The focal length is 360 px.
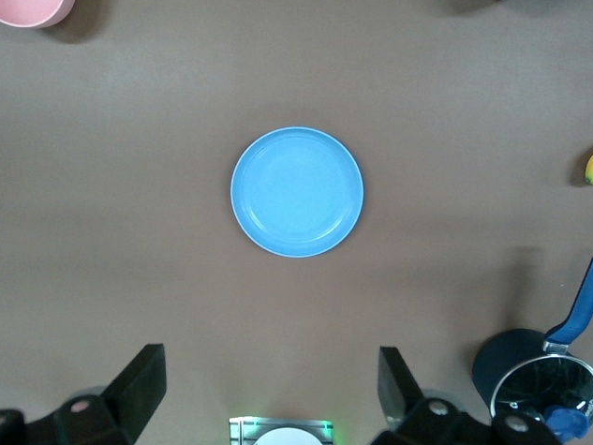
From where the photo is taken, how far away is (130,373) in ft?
0.411

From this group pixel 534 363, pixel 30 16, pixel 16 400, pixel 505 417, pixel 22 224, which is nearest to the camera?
pixel 505 417

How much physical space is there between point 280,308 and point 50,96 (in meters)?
0.489

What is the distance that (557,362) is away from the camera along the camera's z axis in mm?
551

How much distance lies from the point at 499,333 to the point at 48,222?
0.788 m

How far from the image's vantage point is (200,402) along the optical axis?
2.218 ft

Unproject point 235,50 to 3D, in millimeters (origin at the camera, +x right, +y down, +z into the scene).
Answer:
(-88, -249, 522)

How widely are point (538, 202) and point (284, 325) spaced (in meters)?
0.458

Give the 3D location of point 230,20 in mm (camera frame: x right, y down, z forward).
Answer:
(-93, -287, 512)

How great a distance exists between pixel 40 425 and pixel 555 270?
27.56 inches

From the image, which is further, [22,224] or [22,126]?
[22,224]

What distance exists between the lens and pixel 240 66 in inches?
20.76

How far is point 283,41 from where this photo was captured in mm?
517

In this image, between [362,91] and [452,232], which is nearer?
[362,91]

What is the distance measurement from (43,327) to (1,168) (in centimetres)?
28.4

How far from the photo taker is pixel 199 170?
56.7cm

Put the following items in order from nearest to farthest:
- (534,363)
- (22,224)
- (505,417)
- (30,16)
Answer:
1. (505,417)
2. (30,16)
3. (534,363)
4. (22,224)

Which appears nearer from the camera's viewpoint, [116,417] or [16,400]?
[116,417]

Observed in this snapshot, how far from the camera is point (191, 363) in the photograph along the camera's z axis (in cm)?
65.5

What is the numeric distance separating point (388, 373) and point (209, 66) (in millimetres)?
515

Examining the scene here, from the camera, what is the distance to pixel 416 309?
61.5 centimetres

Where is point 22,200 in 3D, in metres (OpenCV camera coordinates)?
(-0.445, -0.037, 0.588)

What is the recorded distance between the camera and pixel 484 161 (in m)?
0.550
